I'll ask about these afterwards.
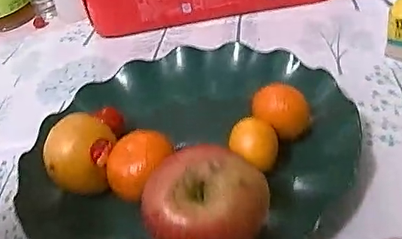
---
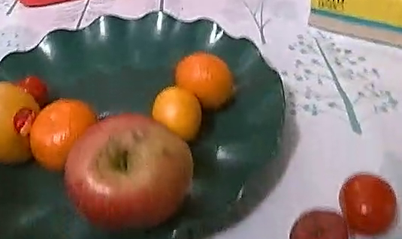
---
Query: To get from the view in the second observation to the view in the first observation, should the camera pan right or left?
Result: Left.
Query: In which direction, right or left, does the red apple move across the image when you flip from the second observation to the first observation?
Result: Right.
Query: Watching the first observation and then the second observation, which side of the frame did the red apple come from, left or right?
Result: Right.
